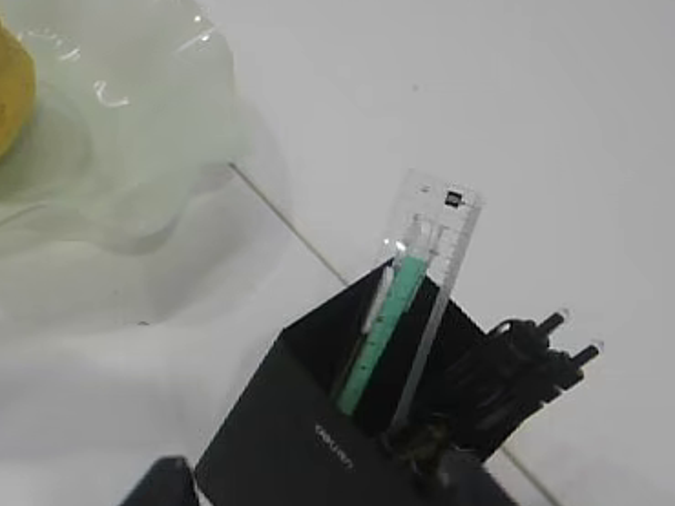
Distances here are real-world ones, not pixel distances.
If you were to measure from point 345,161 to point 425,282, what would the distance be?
0.693 feet

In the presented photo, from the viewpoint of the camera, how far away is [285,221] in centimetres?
47.7

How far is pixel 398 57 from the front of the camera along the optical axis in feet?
2.038

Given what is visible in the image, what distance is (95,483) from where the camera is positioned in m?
0.343

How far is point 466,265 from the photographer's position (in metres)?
0.511

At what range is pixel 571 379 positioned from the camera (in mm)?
295

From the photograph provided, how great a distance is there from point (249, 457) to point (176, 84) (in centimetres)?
21.6

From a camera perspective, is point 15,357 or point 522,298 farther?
point 522,298

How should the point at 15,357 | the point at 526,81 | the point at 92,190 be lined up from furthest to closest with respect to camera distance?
the point at 526,81, the point at 92,190, the point at 15,357

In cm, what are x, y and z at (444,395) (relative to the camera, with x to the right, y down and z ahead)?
(3.7, 5.0, 31.1)

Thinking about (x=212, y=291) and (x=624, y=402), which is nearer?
(x=212, y=291)

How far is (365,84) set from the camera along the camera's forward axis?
0.586 m

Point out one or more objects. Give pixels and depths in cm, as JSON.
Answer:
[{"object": "green-handled knife", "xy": [373, 344], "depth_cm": 33.4}]

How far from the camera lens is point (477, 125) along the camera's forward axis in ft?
1.989

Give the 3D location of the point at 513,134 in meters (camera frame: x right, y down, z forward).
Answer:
(0.119, -0.080, 0.616)

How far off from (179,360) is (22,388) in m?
0.068

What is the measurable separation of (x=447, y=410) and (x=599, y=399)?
202 millimetres

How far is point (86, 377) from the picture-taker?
1.219 feet
